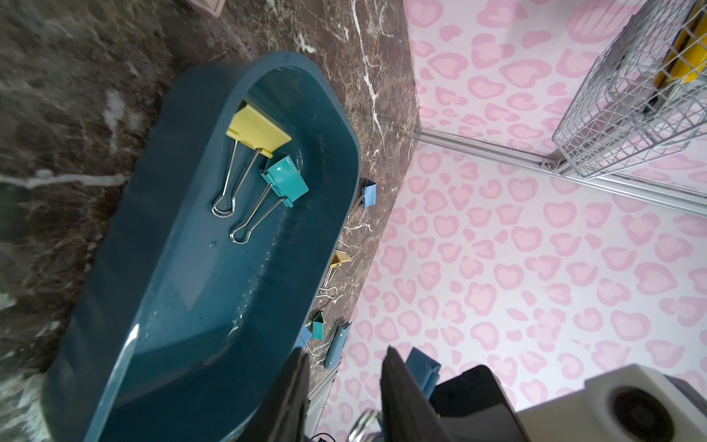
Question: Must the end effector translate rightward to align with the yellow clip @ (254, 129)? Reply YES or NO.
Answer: NO

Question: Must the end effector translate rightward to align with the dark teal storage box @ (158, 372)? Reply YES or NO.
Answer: NO

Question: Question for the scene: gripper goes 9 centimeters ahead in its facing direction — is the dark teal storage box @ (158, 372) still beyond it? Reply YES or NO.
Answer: NO

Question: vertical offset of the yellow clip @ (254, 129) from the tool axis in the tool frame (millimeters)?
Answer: 62 up

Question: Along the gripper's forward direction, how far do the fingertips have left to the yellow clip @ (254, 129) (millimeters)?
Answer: 122

